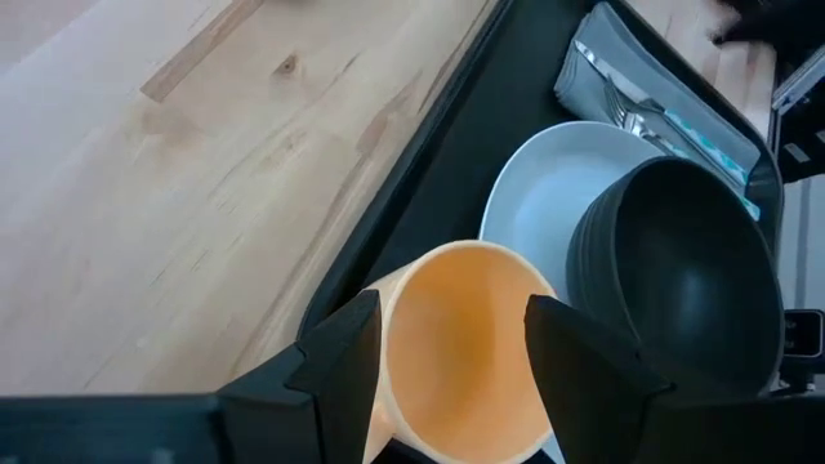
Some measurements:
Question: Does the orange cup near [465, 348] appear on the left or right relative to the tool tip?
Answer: Looks like right.

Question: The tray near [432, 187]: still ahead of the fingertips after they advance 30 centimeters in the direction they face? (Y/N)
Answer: N

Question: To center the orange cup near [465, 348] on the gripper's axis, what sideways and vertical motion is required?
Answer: Move the gripper 17 millimeters to the right and 82 millimeters down.

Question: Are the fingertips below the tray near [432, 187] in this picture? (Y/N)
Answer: Y.

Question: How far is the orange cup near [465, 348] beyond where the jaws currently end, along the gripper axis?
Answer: Around 100 millimeters to go.

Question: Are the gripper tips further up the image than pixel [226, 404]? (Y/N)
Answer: Y.

